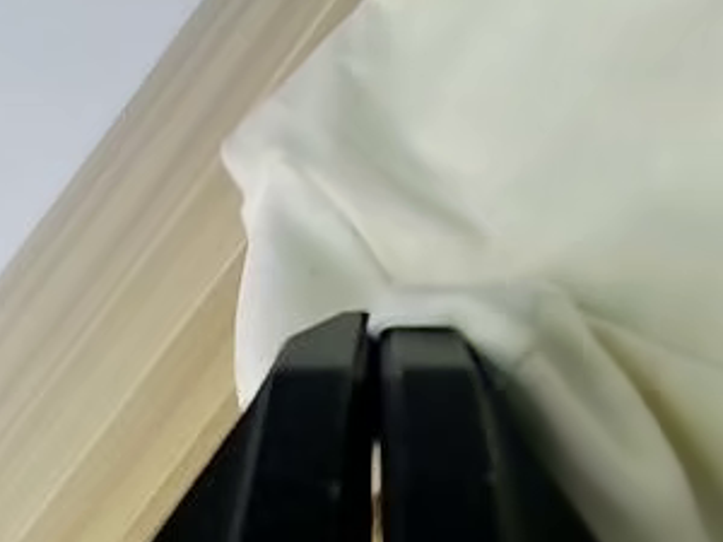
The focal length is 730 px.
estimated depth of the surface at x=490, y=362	8 cm.
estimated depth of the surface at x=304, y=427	7 cm.
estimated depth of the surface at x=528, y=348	8 cm.
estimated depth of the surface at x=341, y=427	7 cm.
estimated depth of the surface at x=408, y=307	9 cm.
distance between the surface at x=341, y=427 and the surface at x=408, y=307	2 cm.
